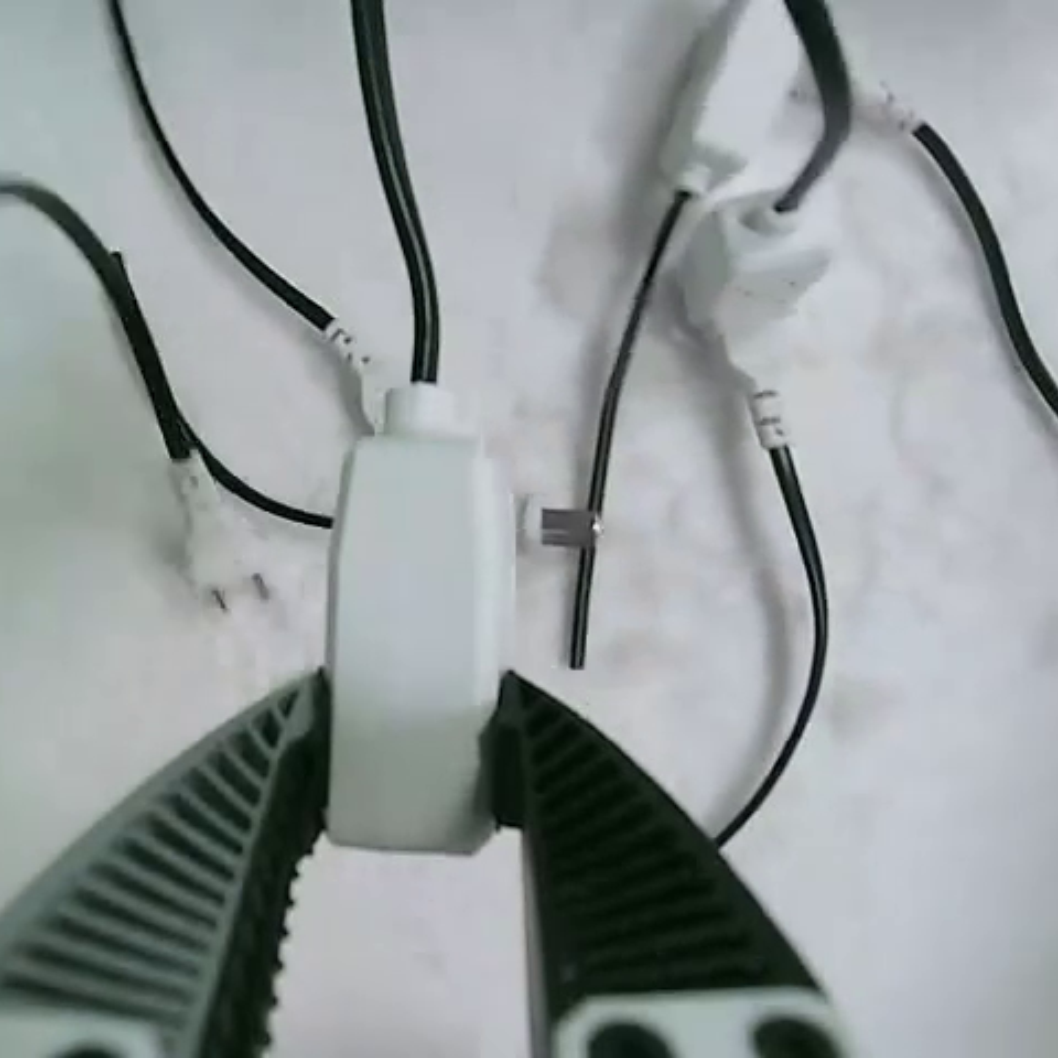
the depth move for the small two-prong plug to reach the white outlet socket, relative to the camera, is closer
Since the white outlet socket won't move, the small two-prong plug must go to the right in the image to meet it.
